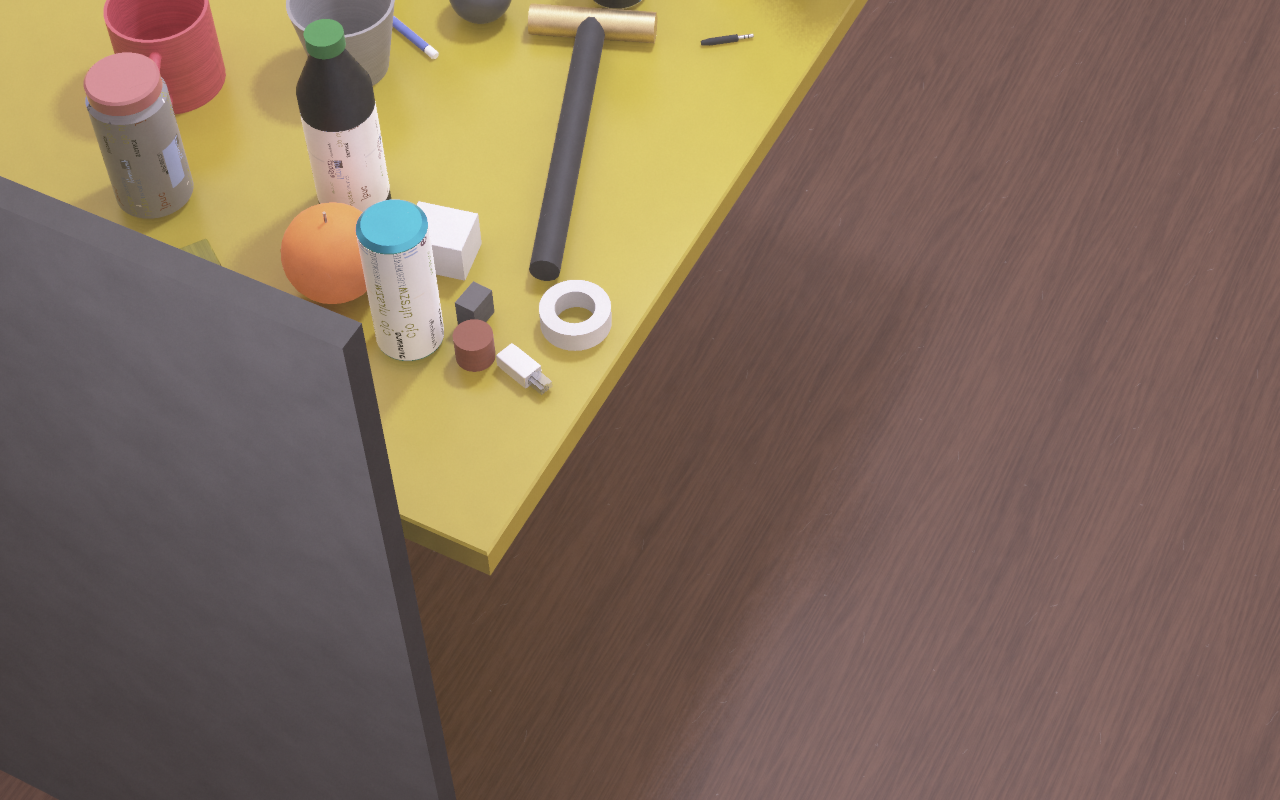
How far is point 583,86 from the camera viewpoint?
177.2 centimetres

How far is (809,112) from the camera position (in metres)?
2.64

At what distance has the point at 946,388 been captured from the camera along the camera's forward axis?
7.790 feet

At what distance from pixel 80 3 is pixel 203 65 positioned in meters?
0.19

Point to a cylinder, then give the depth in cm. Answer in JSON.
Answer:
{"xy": [474, 345], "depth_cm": 160.5}

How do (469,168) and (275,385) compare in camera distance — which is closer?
(275,385)

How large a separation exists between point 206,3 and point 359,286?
0.31 meters

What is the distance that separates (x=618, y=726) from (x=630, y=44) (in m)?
0.70

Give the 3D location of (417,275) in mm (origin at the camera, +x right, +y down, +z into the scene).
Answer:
(-164, -92, 1553)

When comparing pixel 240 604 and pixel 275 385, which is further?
pixel 240 604

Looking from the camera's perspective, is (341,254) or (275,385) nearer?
(275,385)

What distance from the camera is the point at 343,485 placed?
4.192ft

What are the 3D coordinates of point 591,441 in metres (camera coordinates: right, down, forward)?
(-0.054, 0.046, 2.340)

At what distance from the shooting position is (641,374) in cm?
239.5

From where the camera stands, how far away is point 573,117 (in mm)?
1750

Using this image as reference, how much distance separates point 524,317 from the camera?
1.65m

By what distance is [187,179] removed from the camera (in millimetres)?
1718

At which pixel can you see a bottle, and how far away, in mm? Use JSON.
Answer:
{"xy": [340, 121], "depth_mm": 1616}

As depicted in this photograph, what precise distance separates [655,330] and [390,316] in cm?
87.5
